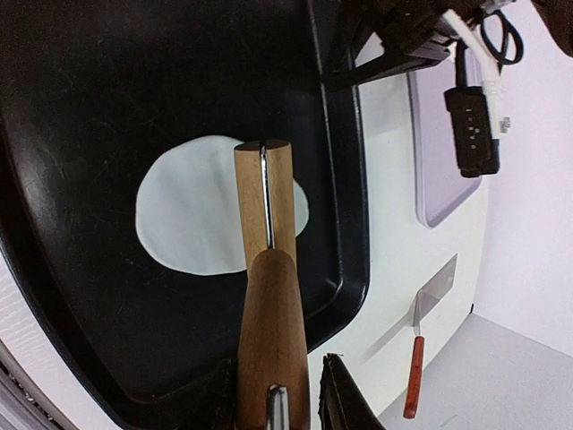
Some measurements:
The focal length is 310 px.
In this picture, how far from the camera is the tray located at column 345, row 179? [centimeters] -> 24.9
Give me the direct distance from the roller located at column 267, row 269 to the tray located at column 345, row 179. [centimeters] -> 14.2
Determine whether the dough located at column 188, row 210 is located at a distance greater than 10cm from the camera. Reply YES or NO. -> YES
The point at column 142, row 178 — depth? [centimeters] -> 16.2
what is distance of the roller located at column 267, row 269 to the camera
[centimeters] -> 13.1
i need the depth for the point at column 405, row 18
[centimeters] -> 12.4
Along the viewing direction, how far away is the point at column 535, row 329? [centimeters] -> 51.1
